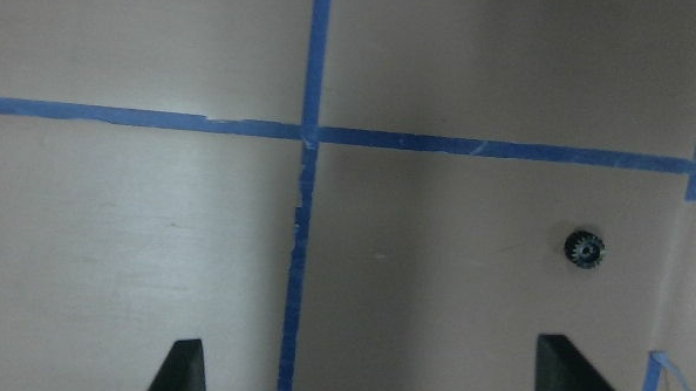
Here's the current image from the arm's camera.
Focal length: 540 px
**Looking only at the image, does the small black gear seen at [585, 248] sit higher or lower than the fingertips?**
In the image, the small black gear seen at [585, 248] appears higher than the fingertips.

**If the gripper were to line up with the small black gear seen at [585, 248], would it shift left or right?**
Right, judging by the image.

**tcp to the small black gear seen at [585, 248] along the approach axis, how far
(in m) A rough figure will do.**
Approx. 0.18 meters.

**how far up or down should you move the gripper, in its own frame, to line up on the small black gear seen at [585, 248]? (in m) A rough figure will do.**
The gripper should go 0.02 meters down.

